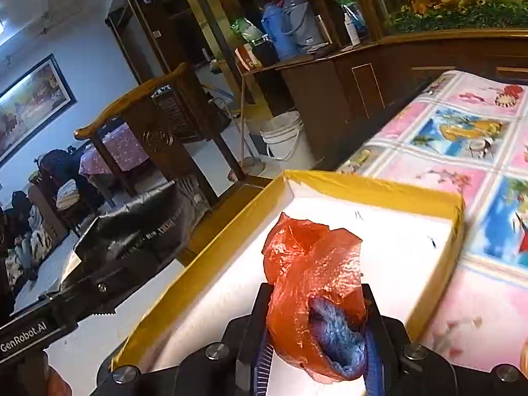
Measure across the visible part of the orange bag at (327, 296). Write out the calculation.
Real size: about 3.2 cm
Edges: (271, 299), (362, 295)
Size in the image = sqrt((362 - 271)^2 + (299 - 295)^2) = 91 px
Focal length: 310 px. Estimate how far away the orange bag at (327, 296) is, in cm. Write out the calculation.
Distance = focal length * real size / size in the image = 310 * 3.2 / 91 = 10.9 cm
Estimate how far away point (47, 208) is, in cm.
299.2
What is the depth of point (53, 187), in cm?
316.5
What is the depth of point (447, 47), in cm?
111.5
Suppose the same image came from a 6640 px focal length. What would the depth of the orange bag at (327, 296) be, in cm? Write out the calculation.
Distance = focal length * real size / size in the image = 6640 * 3.2 / 91 = 233.5 cm
